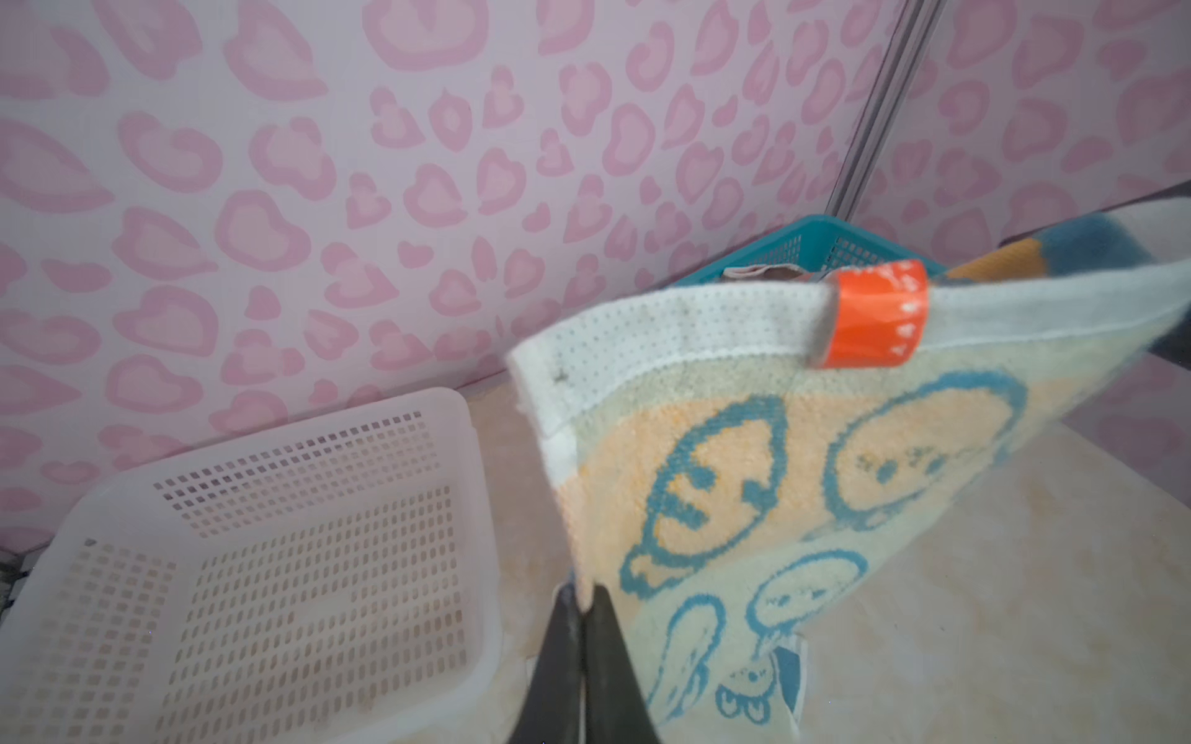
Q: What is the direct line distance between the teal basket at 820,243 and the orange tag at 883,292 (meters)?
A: Around 0.640 meters
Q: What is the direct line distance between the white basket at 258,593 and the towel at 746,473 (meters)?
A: Around 0.496 meters
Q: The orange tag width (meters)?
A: Around 0.017 meters
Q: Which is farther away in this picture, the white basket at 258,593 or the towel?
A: The white basket
